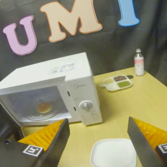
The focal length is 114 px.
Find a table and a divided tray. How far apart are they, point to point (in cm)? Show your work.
Table: pixel (153, 105), depth ≈ 43.6 cm
Divided tray: pixel (118, 82), depth ≈ 66.9 cm
Offset across the image ≈ 15.2 cm
Depth offset = 66.9 − 43.6 = 23.3 cm
Distance = √(offset across the image² + depth offset²) = √(15.2² + 23.3²) = 27.8 cm
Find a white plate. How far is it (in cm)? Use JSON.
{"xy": [113, 153], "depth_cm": 27.0}
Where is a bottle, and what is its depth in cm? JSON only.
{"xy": [139, 62], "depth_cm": 66.6}
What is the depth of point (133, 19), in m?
0.689
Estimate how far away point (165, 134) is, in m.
0.083
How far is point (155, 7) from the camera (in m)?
0.628
